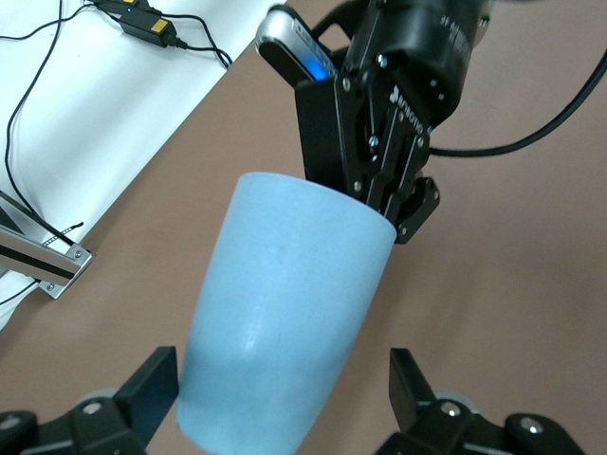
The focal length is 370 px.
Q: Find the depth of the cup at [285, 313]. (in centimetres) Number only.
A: 13.8
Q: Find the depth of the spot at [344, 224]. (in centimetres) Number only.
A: 14.0
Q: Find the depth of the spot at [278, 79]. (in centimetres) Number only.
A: 65.9
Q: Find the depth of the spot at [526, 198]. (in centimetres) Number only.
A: 54.1
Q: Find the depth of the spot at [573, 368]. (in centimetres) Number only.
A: 45.9
